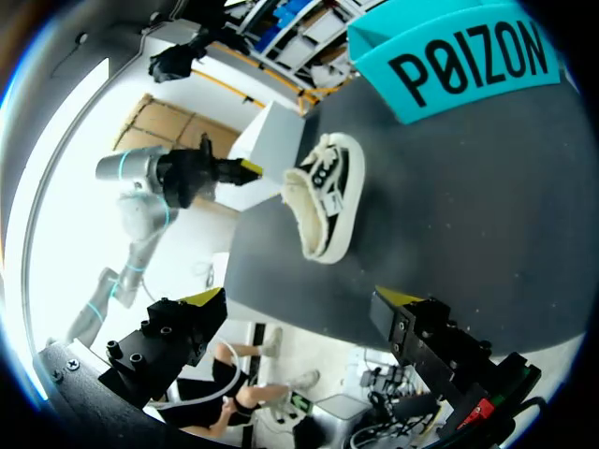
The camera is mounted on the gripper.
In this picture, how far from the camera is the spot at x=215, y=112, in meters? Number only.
1.670
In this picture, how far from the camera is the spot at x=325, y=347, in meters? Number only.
1.109
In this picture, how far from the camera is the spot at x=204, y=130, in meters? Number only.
1.515
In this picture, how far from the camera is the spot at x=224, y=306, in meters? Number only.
0.103
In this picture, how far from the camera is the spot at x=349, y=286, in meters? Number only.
0.294
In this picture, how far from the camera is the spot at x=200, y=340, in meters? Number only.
0.072
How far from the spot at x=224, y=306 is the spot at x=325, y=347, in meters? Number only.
1.290
